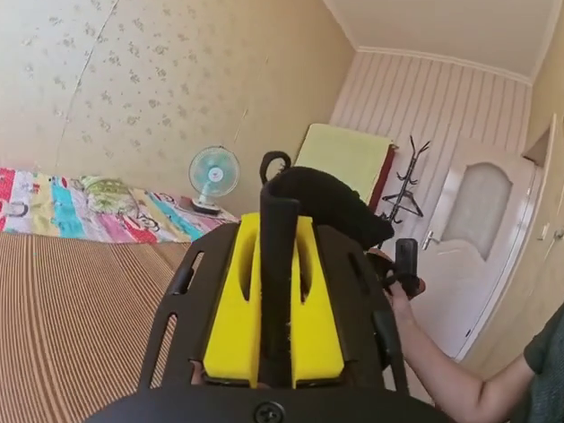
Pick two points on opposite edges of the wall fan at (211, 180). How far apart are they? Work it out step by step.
Actual size ≈ 40.1 cm
Opposite edges: (190, 180), (238, 180)
Size in the image = 238 - 190 = 48 px
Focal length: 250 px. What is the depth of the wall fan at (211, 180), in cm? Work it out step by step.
Depth = focal length × actual size / size in the image = 250 × 40.1 / 48 = 208.9 cm
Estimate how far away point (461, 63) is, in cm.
248.4
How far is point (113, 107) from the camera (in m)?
1.508
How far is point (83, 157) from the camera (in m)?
1.467
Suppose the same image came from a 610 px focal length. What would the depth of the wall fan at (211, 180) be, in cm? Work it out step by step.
Depth = focal length × actual size / size in the image = 610 × 40.1 / 48 = 509.6 cm
